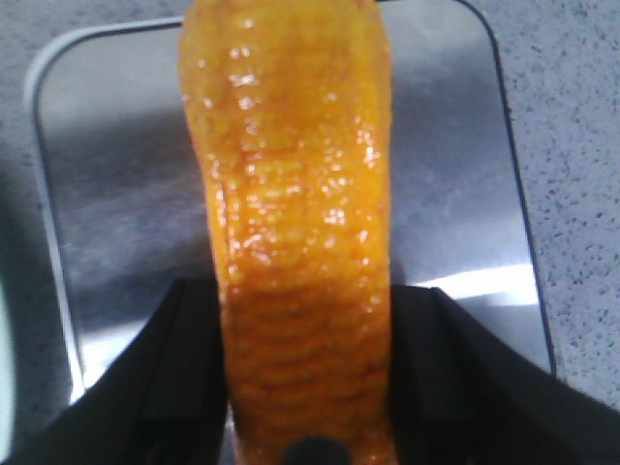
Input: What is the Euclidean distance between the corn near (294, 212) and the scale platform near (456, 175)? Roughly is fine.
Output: roughly 8 cm
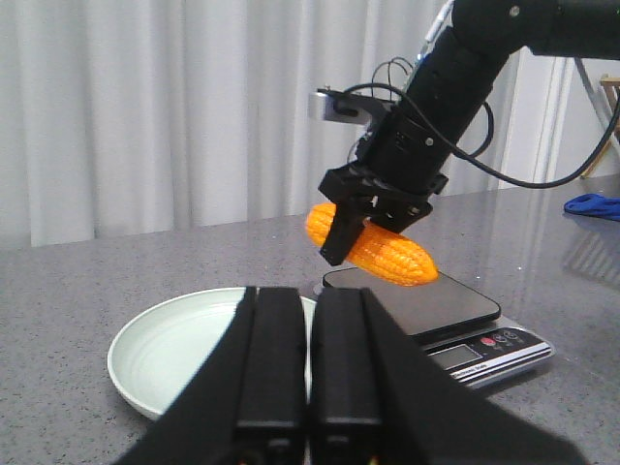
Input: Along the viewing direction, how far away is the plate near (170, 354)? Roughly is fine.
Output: Its depth is about 42 cm.
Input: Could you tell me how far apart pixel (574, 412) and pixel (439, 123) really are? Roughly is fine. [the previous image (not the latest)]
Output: About 10 cm.
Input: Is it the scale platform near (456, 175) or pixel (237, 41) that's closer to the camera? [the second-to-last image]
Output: Pixel (237, 41) is nearer.
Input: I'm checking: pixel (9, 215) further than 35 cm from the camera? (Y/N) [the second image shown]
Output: Y
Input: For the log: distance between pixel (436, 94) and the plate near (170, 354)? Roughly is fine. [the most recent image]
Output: Straight line: 31 cm.
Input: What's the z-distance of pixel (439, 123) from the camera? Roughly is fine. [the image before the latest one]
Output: Depth: 15 cm.
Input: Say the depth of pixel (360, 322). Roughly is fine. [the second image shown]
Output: Maybe 10 cm.
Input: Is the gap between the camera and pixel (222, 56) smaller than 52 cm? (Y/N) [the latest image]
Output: N
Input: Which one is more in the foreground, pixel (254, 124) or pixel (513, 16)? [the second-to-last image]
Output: Pixel (254, 124) is closer.
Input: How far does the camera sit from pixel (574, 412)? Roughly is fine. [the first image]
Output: It's roughly 7 cm from the lens.
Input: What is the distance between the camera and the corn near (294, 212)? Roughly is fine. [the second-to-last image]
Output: Approximately 9 cm.
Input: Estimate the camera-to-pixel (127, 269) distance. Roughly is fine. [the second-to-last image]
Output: About 14 cm.
